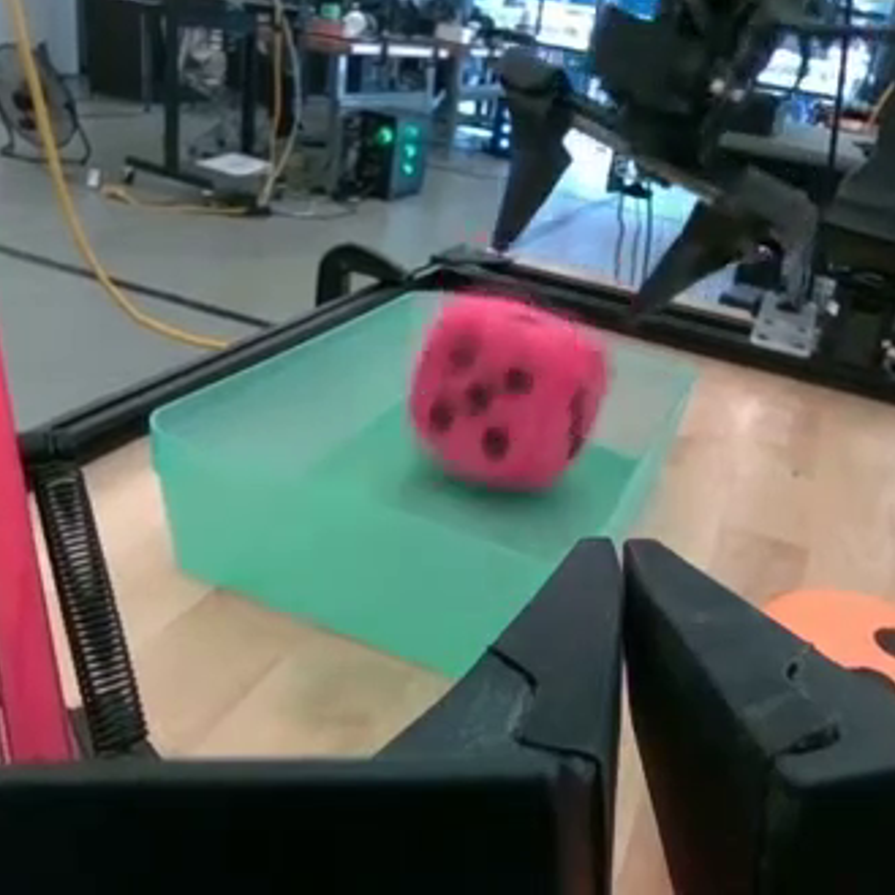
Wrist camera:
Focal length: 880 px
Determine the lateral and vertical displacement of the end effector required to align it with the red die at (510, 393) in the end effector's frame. 2.6 cm to the left; 8.8 cm down
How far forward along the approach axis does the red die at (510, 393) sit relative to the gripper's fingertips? 33.1 cm
